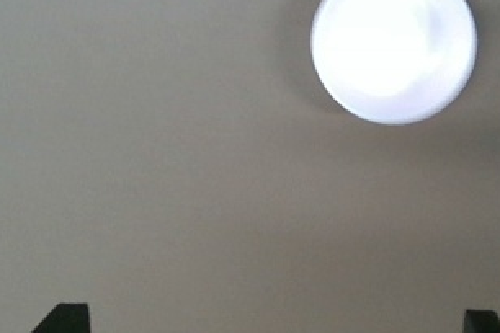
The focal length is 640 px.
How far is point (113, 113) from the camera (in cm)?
53.2
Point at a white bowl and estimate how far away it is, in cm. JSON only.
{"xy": [394, 26], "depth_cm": 49.1}
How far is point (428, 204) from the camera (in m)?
0.55
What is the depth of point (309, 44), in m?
0.52
